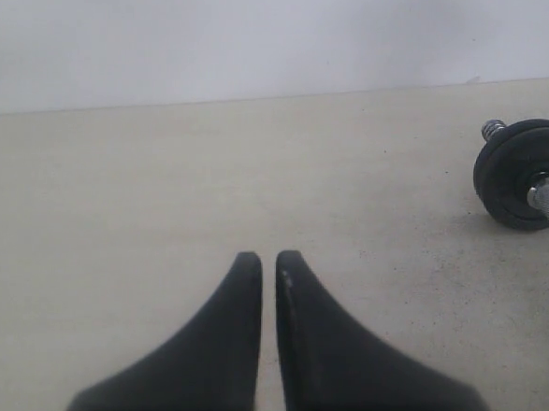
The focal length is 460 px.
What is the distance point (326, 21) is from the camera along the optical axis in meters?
0.603

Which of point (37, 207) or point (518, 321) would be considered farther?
point (37, 207)

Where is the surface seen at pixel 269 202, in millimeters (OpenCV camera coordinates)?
(-5, -3, 455)

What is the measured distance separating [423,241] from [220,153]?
253mm

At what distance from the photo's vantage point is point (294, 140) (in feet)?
1.821

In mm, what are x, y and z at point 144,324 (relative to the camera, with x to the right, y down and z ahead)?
(-95, 87, 343)

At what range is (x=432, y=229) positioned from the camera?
1.357ft

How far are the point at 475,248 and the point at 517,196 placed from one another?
5.3 centimetres

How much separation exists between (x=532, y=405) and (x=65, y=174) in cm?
47.7

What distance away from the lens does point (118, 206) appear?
461mm

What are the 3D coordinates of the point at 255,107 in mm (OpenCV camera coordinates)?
(-26, -137, 638)

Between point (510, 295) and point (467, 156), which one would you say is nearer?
point (510, 295)

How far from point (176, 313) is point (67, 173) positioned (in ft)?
0.848

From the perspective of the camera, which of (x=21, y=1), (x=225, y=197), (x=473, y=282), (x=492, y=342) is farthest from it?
(x=21, y=1)

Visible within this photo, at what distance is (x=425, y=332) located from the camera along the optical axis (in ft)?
1.077

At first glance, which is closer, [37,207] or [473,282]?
[473,282]

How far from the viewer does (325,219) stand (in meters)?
0.429

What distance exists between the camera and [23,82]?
639mm

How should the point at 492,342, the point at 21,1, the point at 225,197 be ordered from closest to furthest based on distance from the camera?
the point at 492,342, the point at 225,197, the point at 21,1

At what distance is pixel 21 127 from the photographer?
0.620m

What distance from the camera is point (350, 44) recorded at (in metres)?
0.624

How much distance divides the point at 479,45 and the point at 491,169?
1.100 ft

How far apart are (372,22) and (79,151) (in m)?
0.411
